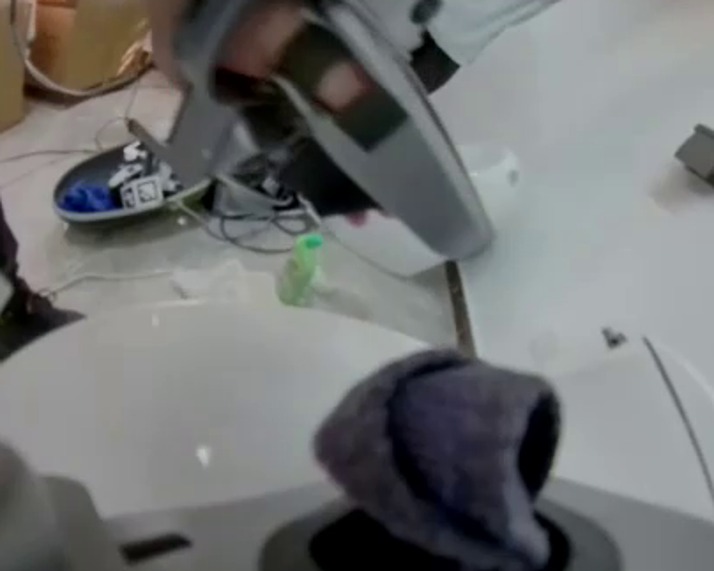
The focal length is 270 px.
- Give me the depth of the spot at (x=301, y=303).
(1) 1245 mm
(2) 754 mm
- (2) 754 mm
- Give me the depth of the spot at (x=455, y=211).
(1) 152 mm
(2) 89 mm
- (2) 89 mm
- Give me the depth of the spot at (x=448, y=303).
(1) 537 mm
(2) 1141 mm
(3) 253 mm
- (2) 1141 mm
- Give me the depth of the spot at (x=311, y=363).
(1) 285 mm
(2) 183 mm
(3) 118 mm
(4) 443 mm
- (2) 183 mm
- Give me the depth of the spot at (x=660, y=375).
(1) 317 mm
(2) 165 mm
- (2) 165 mm
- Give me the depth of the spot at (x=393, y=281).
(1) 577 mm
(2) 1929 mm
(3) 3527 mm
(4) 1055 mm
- (4) 1055 mm
